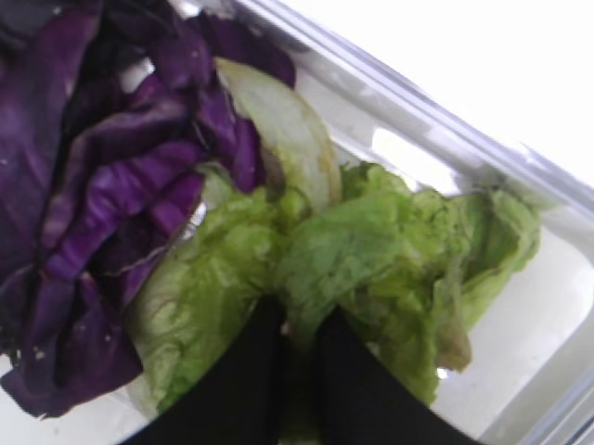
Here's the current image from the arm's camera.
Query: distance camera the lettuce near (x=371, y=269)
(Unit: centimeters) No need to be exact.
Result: About 10 cm.
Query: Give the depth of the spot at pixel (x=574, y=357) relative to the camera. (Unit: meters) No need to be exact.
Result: About 0.13 m.
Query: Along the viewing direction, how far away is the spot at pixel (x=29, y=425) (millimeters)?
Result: About 157 mm.
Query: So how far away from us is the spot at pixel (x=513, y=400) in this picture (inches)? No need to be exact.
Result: About 6 in.
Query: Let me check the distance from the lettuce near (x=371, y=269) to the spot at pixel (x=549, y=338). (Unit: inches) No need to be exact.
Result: About 3 in.
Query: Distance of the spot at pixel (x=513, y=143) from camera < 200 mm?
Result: Yes.
